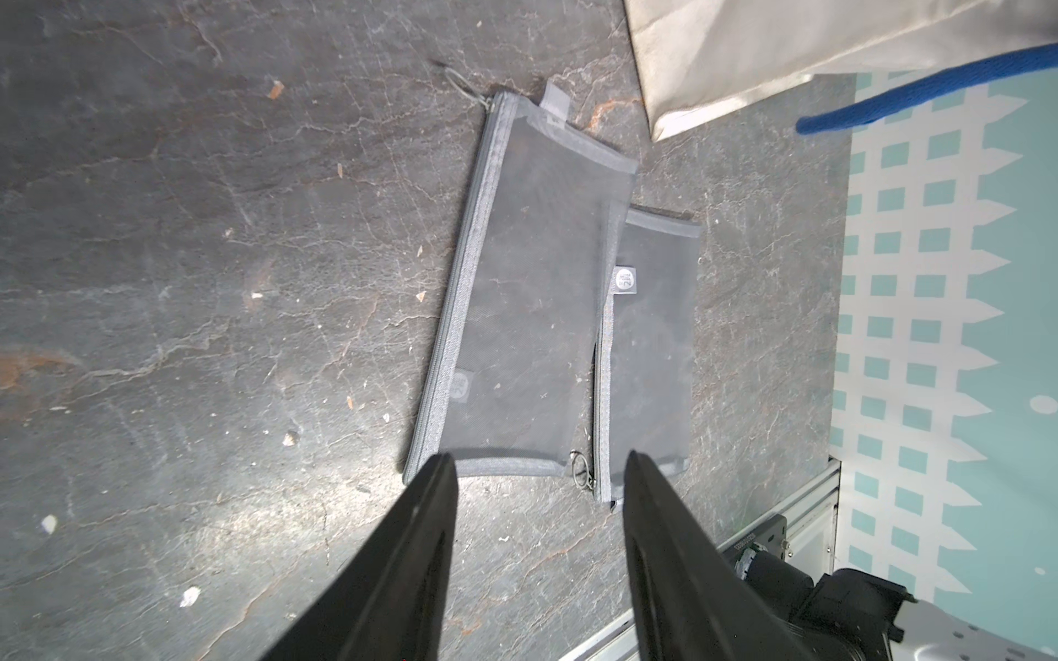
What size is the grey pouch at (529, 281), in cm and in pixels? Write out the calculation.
True size: about 22.9 cm
Endpoints: (484, 474), (566, 124)
Size in pixels = sqrt((566 - 484)^2 + (474 - 124)^2) = 359 px
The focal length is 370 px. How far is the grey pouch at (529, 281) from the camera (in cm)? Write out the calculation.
Depth = focal length * true size / size in pixels = 370 * 22.9 / 359 = 23.6 cm
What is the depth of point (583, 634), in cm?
31.2
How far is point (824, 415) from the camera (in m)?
0.574
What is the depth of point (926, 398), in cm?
53.2
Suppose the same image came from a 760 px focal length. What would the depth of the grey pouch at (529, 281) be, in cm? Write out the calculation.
Depth = focal length * true size / size in pixels = 760 * 22.9 / 359 = 48.5 cm
